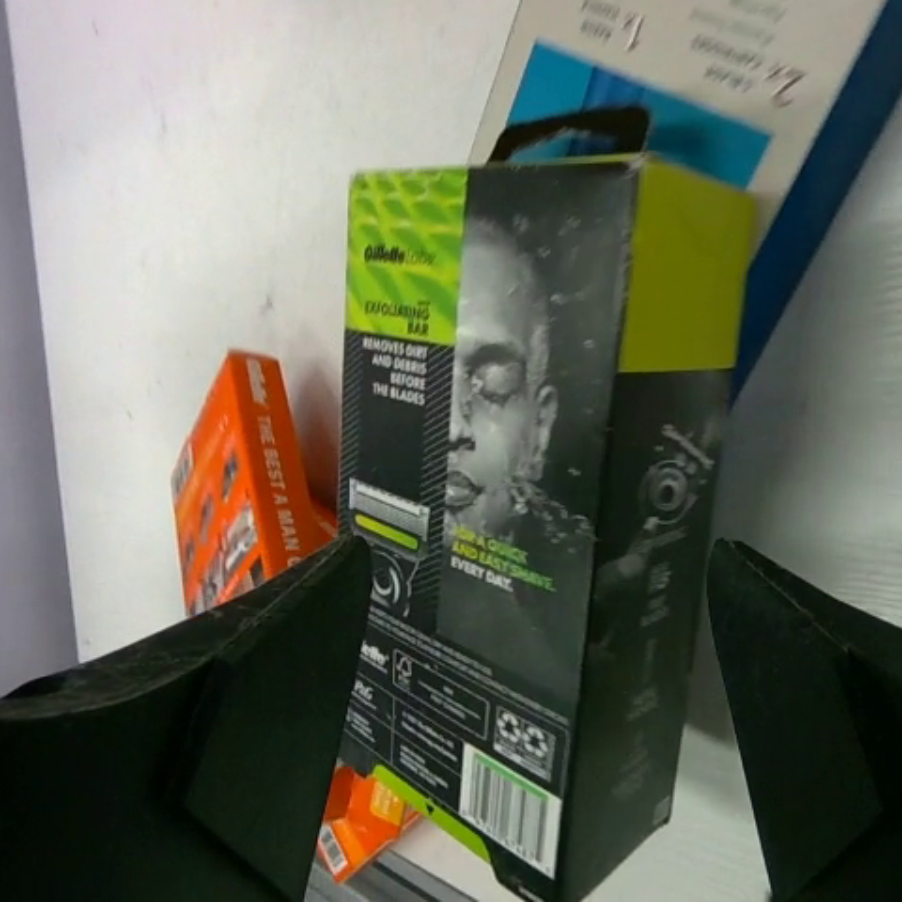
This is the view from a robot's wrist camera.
The black-and-lime box at (545, 311) lies at roughly 16.2cm from the camera.
The left/right displacement of the black-and-lime box at (545, 311) relative to the tool tip is 0.4cm to the right.
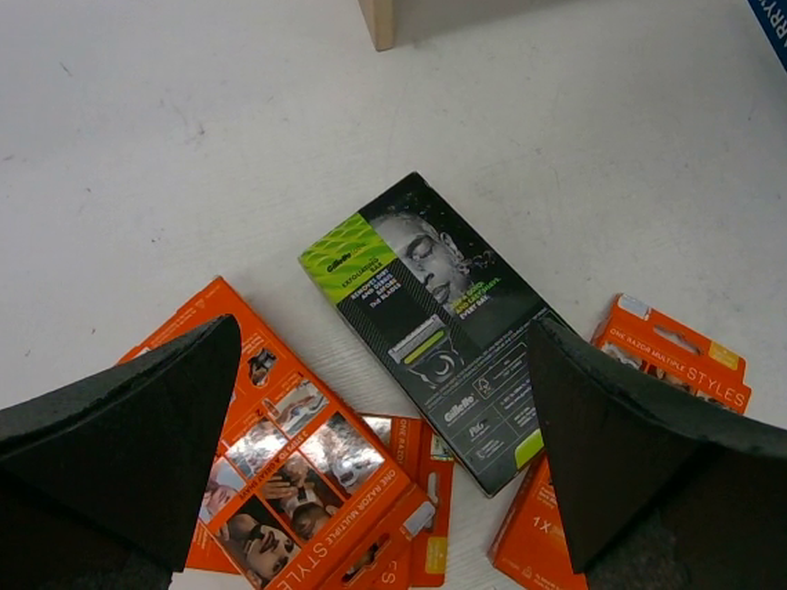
The black-and-lime box at (431, 299) lies at roughly 32.2cm from the camera.
The left/right displacement of the black-and-lime box at (431, 299) relative to the tool tip is 2.0cm to the right.
